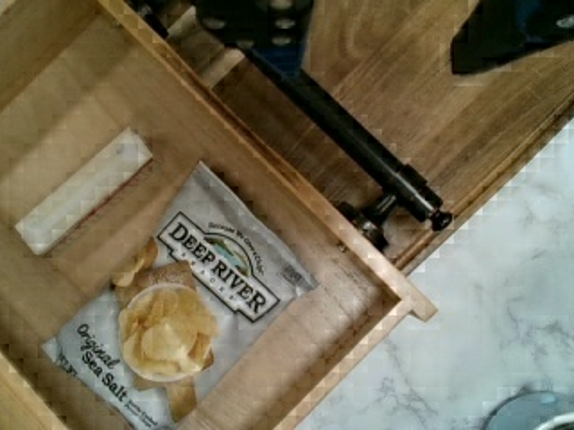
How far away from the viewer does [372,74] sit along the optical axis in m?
0.458

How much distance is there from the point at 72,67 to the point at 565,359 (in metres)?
0.465

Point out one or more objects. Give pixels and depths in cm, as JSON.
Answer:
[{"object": "handle", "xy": [365, 149], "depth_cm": 38.2}, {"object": "drawer", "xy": [15, 180], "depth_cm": 45.3}, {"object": "small white packet", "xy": [81, 189], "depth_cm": 41.6}]

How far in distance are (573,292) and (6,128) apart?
482 millimetres

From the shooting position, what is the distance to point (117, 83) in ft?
1.497

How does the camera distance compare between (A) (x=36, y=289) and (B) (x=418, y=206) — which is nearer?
(B) (x=418, y=206)

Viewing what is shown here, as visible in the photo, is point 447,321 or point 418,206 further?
point 447,321

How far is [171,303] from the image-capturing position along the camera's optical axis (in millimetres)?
400

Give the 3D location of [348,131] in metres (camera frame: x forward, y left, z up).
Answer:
(0.384, -0.043, 0.058)

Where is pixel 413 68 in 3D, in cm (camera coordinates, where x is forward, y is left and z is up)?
(45.6, -10.3, 12.0)

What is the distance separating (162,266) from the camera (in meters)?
0.406

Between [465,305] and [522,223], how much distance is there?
81 millimetres

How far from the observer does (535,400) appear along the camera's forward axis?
43.6cm

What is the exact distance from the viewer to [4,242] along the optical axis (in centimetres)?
44.9

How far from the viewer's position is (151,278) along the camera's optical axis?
40.4 centimetres

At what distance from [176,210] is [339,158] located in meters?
0.139

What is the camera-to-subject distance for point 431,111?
1.483 ft
